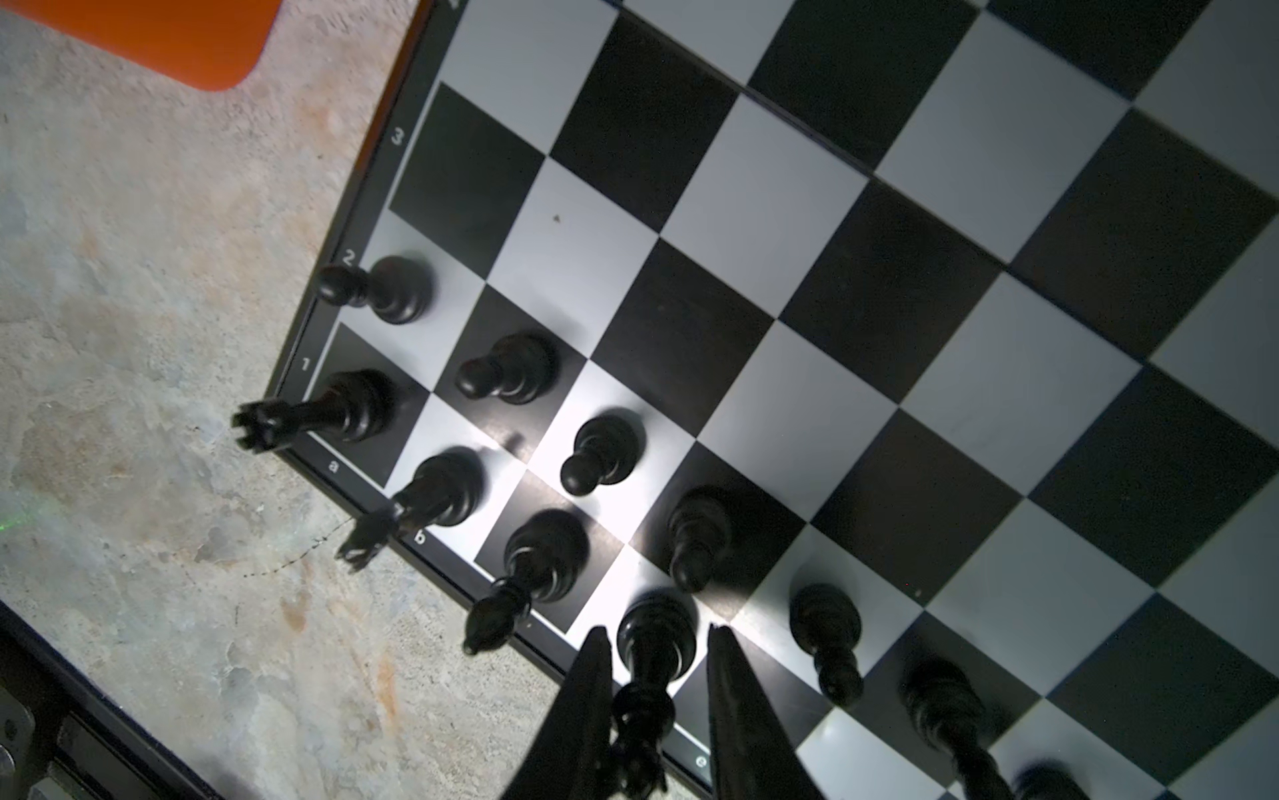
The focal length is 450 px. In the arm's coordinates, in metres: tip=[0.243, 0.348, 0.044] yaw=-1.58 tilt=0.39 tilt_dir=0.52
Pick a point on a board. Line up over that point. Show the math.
Board: at (881, 240)
Where the gripper would land: (652, 651)
Error right in the image ~ 0.044 m
Error up in the image ~ 0.080 m
Image right, in the arm's axes = (cos(yaw), sin(yaw)) = (cos(-1.58), sin(-1.58)) = (-0.009, -1.000)
Image up, in the arm's axes = (-sin(yaw), cos(yaw)) = (1.000, -0.009)
Move = error right * image right + error up * image up = 0.044 * (-0.009, -1.000) + 0.080 * (1.000, -0.009) = (0.080, -0.045) m
Target = tip + move = (0.243, 0.348) + (0.080, -0.045) = (0.323, 0.303) m
Distance to move = sqrt(0.080**2 + (-0.045)**2) = 0.092 m
Lined up already (within 0.02 m)? 0.092 >= 0.02, so no
